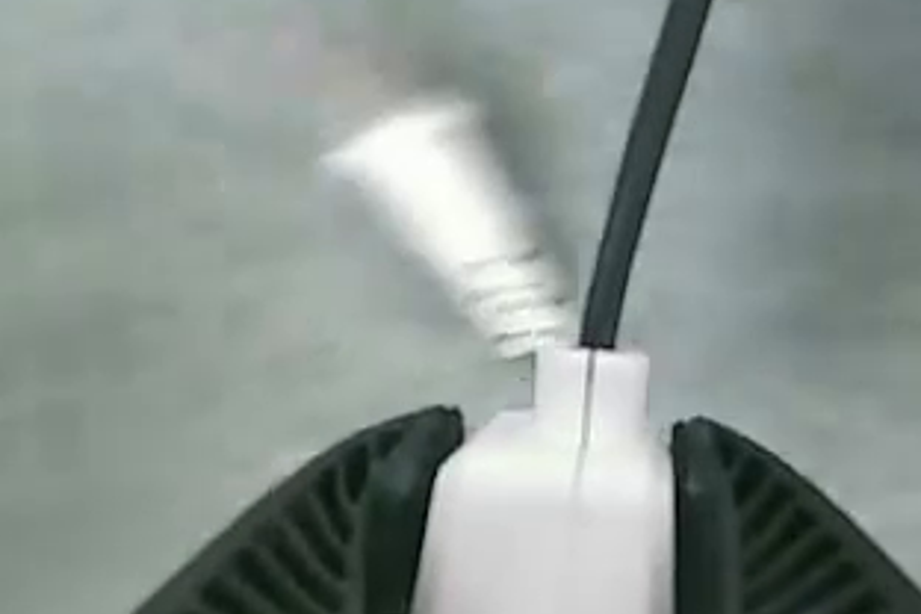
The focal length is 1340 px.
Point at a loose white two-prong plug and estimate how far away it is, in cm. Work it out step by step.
Pixel: (441, 225)
Opposite edges: (425, 267), (515, 185)
Apparent span = √((515 - 425)² + (267 - 185)²) = 122 px
True span ≈ 1.9 cm
Distance from the camera = focal length × true span / apparent span = 1340 × 1.9 / 122 = 20.9 cm
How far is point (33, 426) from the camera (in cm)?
21.3
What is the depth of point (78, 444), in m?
0.213
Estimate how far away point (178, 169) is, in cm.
20.5
